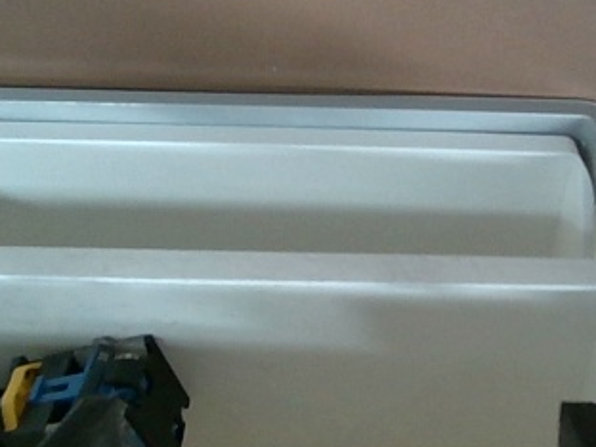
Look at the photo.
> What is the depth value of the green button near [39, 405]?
22.0 centimetres
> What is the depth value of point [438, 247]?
27.8 centimetres
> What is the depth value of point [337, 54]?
25.6 centimetres
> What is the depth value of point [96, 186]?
27.8 centimetres
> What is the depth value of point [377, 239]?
28.1 centimetres
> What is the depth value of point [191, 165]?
26.6 centimetres
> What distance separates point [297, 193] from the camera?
27.0 centimetres
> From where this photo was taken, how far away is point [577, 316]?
19.6 centimetres
